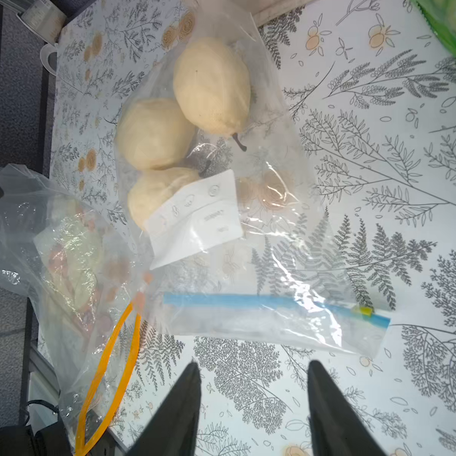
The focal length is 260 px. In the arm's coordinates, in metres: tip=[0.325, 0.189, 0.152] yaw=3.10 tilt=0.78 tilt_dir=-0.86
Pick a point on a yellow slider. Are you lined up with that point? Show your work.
Yellow slider: at (364, 312)
Where the gripper would land if lowered vertically: (347, 307)
Offset right in the image ≈ 0.013 m
Offset up in the image ≈ -0.001 m
Image right, in the arm's axes = (cos(yaw), sin(yaw)) = (cos(3.10), sin(3.10)) = (-0.999, 0.042)
Image up, in the arm's axes = (-sin(yaw), cos(yaw)) = (-0.042, -0.999)
Move = offset right · image right + offset up · image up = 0.013 · (-0.999, 0.042) + (-0.001) · (-0.042, -0.999) = (-0.013, 0.002) m
Target = tip + move = (0.325, 0.189) + (-0.013, 0.002) = (0.312, 0.191) m
Distance to move = √((-0.013)² + 0.002²) = 0.013 m
Lined up (within 0.02 m)? 0.013 < 0.02, so yes
